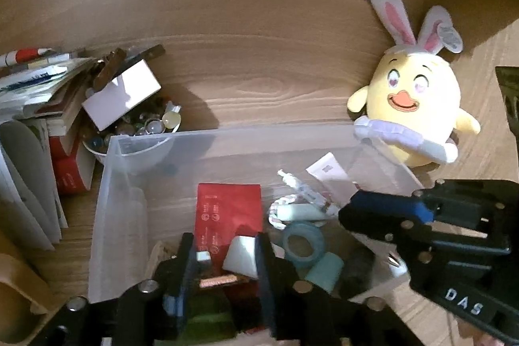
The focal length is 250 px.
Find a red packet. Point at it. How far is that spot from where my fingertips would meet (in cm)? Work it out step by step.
Where the fingertips would meet: pixel (225, 242), depth ≈ 13.1 cm
Red packet: pixel (227, 209), depth ≈ 19.8 cm
Ahead = object depth − fingertip depth = 19.8 − 13.1 = 6.7 cm
Right of the fingertips ≈ 0.1 cm
Down from the fingertips ≈ -0.9 cm
Total distance = √(ahead² + right² + down²) = √(6.7² + 0.1² + (-0.9)²) = 6.8 cm
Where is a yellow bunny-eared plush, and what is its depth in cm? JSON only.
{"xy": [413, 90], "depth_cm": 23.4}
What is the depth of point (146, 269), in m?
0.172
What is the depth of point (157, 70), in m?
0.261
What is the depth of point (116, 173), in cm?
16.8
